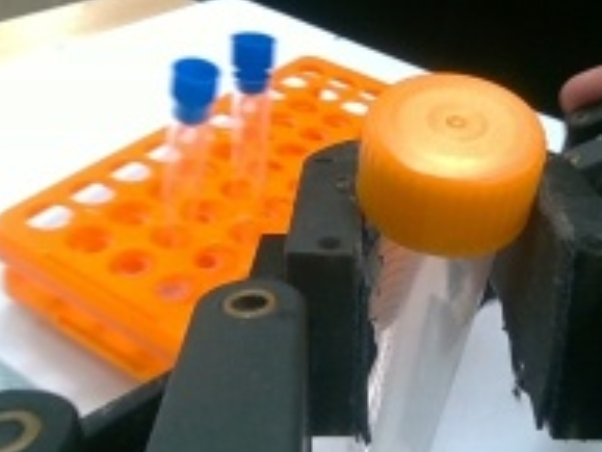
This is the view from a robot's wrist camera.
As far as I can tell, the spot at (x=403, y=272) is 8.8 centimeters from the camera.
The range from the camera to the spot at (x=285, y=173) is 32.9 centimeters.
The distance from the camera to the spot at (x=469, y=185) is 7.8 centimeters.
